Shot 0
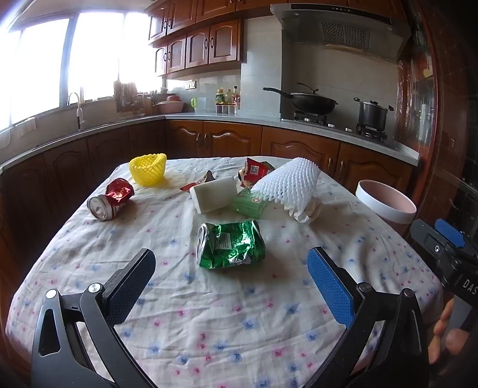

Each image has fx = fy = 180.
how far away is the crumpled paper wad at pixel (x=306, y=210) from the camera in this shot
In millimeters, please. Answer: 274 mm
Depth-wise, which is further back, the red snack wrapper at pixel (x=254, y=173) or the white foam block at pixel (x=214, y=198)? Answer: the red snack wrapper
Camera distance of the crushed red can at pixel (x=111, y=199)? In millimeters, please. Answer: 275 mm
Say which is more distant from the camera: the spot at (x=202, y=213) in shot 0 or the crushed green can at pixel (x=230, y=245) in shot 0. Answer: the spot at (x=202, y=213) in shot 0
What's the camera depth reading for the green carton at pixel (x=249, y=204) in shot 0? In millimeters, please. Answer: 307 mm
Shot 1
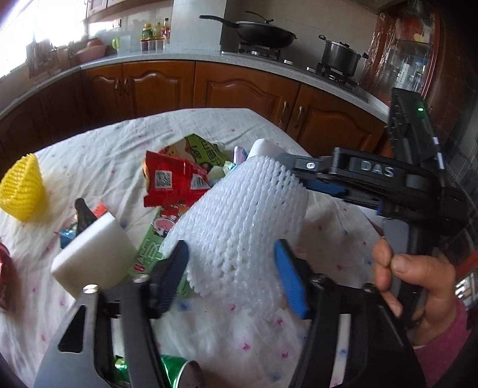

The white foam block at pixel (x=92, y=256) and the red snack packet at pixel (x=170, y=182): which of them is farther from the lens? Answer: the red snack packet
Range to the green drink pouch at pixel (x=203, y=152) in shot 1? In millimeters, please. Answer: 245 mm
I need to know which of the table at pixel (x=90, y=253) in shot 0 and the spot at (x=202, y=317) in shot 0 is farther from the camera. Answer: the table at pixel (x=90, y=253) in shot 0
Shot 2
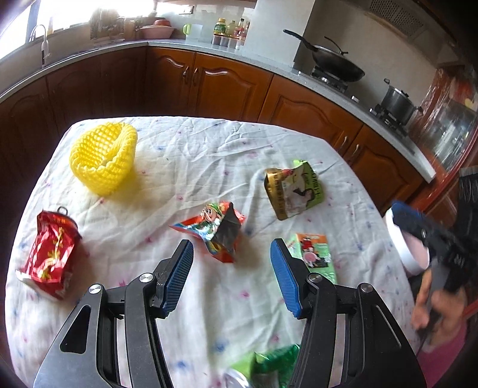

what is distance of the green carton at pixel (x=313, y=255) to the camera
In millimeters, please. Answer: 184 mm
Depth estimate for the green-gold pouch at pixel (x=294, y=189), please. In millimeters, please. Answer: 257 mm
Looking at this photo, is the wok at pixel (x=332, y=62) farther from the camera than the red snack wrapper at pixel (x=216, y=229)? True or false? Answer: true
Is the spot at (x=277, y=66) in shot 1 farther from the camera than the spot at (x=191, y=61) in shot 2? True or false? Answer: false
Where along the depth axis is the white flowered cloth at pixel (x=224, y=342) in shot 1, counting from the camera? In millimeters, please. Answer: 119 mm
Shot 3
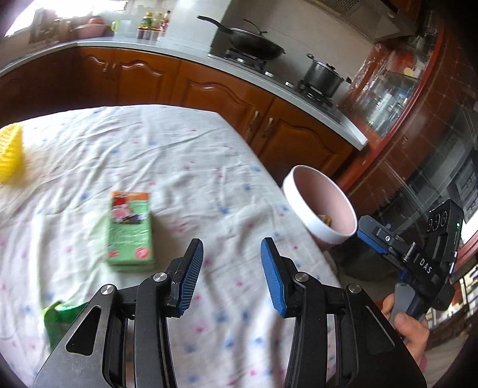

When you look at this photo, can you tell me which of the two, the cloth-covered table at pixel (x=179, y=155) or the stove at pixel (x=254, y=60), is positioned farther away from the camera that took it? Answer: the stove
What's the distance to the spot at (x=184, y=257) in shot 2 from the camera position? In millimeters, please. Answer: 101 mm
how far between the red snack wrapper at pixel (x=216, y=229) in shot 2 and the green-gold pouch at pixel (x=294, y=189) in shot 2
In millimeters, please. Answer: 139 mm
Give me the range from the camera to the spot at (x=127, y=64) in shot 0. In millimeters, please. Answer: 1439 mm
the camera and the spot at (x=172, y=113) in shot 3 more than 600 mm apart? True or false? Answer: false
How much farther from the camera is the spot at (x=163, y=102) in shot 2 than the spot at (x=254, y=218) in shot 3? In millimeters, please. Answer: 798 mm
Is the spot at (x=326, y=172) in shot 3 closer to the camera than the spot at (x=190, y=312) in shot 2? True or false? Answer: false
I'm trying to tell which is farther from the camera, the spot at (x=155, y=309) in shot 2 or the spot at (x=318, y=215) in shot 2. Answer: the spot at (x=318, y=215) in shot 2
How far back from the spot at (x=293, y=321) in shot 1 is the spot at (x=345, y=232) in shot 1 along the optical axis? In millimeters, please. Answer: 79 mm
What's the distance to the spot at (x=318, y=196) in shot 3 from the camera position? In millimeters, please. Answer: 460 mm
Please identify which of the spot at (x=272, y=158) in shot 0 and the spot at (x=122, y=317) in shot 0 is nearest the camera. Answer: the spot at (x=122, y=317) in shot 0
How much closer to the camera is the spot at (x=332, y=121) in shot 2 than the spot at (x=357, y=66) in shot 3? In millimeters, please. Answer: 126 mm
